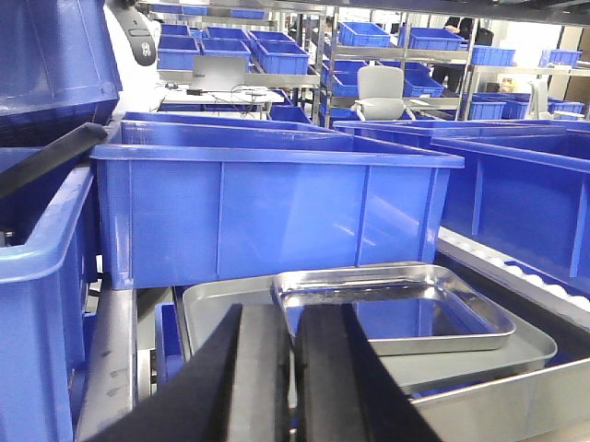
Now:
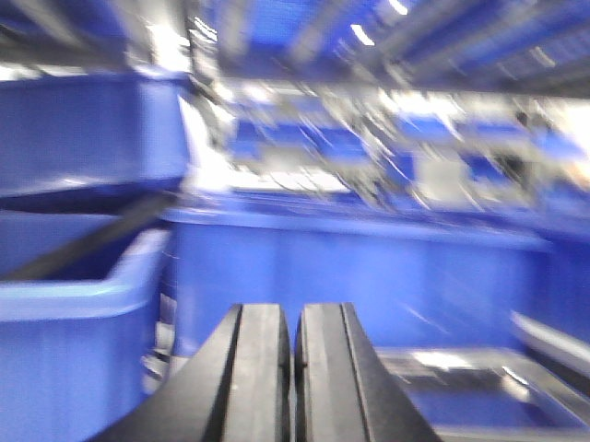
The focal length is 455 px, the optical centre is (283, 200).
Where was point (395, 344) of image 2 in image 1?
[326, 260]
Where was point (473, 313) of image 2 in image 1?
[399, 228]
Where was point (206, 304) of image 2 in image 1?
[143, 239]
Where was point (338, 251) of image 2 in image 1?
[273, 179]
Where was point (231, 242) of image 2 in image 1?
[164, 176]
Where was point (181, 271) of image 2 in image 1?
[113, 208]
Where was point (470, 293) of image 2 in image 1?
[397, 210]
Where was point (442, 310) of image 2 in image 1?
[372, 228]
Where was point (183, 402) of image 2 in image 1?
on the gripper
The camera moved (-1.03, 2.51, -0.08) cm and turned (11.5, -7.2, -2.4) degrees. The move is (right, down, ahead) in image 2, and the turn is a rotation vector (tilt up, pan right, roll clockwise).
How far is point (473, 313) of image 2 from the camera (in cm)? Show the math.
Same point in image 1: (399, 228)
Lens distortion: small
With the camera's turn undone = (399, 228) rotated by (-11.5, 7.2, 2.4) degrees = (464, 332)
Shift in y = 332 - 313 = 19 px
Pixels from centre = 332 - 200 = 132 px
Depth = (focal length * move down - pixels from centre * move ahead) / shift = (455 * 2.51 - 132 * (-0.08)) / 19 = (1142.05 - (-10.56)) / 19 = 1152.61 / 19 = 60.7 cm
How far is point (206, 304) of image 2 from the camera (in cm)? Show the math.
Same point in image 1: (143, 239)
Lens distortion: small
With the camera's turn undone = (143, 239) rotated by (-11.5, 7.2, 2.4) degrees = (196, 326)
Shift in y = 326 - 304 = 22 px
Pixels from centre = 326 - 200 = 126 px
Depth = (focal length * move down - pixels from centre * move ahead) / shift = (455 * 2.51 - 126 * (-0.08)) / 22 = (1142.05 - (-10.08)) / 22 = 1152.13 / 22 = 52.4 cm
